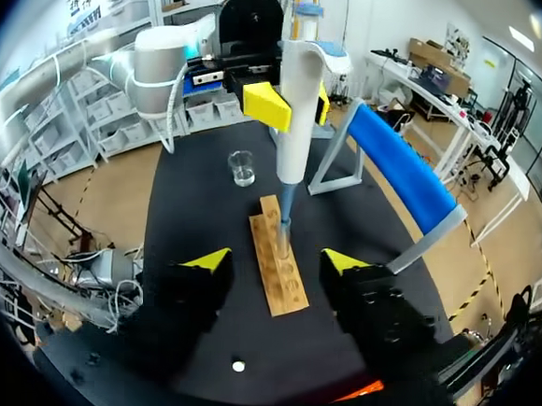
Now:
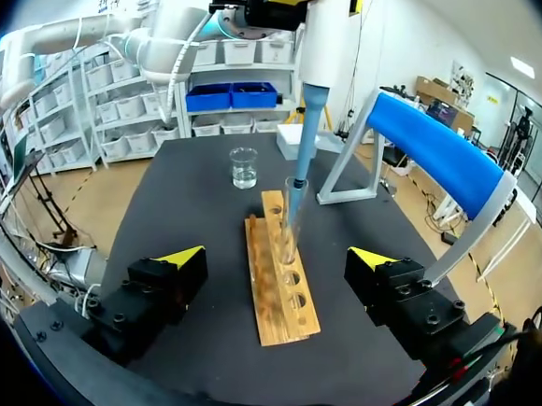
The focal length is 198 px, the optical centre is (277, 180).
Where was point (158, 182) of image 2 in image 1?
[168, 188]
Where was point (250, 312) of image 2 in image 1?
[261, 291]
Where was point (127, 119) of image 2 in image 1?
[120, 113]
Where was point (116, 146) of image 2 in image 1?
[113, 140]
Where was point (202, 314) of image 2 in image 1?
[226, 297]
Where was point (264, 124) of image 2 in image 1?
hidden
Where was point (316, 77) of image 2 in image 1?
[287, 175]
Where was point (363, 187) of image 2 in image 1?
[350, 174]
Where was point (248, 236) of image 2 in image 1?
[253, 232]
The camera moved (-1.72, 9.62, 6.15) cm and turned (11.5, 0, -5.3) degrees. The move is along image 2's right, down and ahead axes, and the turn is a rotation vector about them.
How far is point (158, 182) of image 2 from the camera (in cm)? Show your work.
Same point in image 1: (168, 188)
Lens distortion: too large to triangulate
Depth by eye: about 47.4 cm
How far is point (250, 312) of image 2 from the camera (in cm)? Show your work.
Same point in image 1: (261, 291)
Lens distortion: too large to triangulate
Depth by eye: about 24.7 cm
